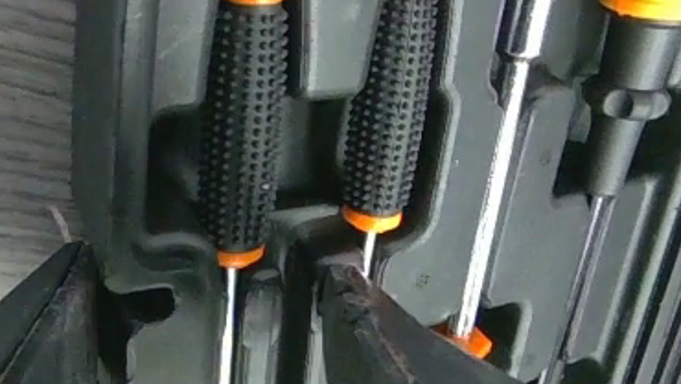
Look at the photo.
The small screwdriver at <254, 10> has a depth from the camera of 4 in.
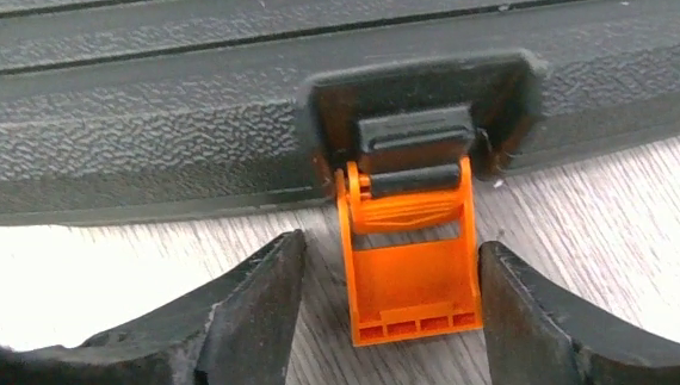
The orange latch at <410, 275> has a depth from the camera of 5 in.
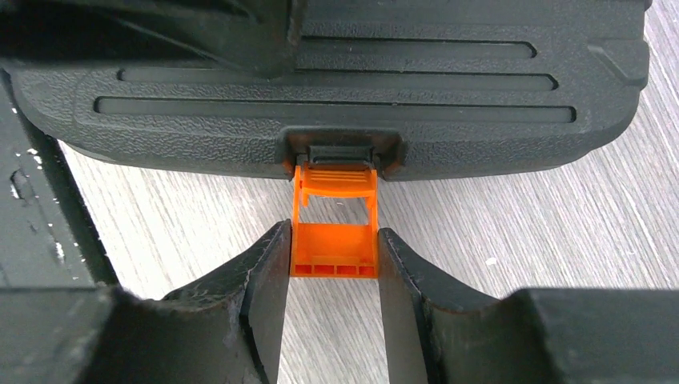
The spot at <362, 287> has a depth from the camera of 8 in.
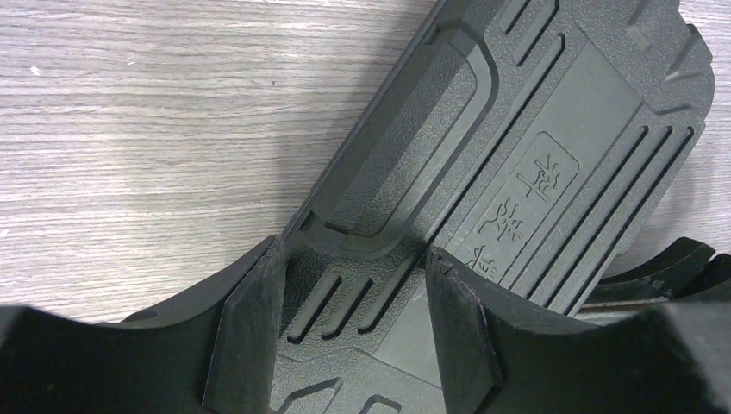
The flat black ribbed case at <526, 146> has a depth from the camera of 6 in.
